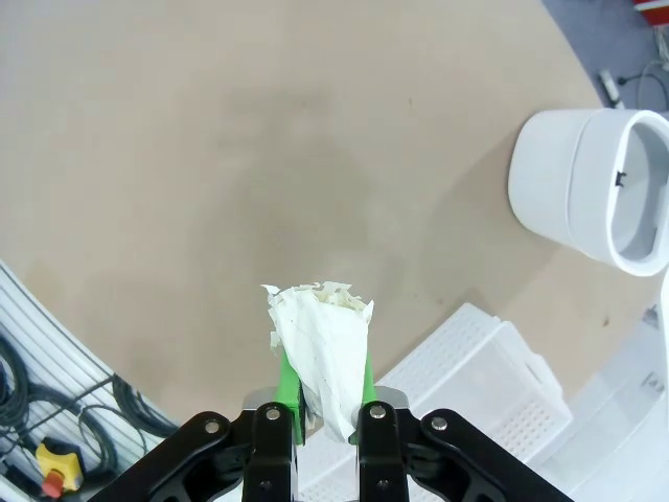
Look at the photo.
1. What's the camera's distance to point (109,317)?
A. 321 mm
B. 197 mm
A
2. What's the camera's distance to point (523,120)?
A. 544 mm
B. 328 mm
B
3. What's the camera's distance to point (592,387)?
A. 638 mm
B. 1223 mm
B
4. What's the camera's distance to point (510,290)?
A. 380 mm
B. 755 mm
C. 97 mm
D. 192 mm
A
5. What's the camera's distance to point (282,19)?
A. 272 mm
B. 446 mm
A
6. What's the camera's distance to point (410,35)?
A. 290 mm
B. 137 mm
A
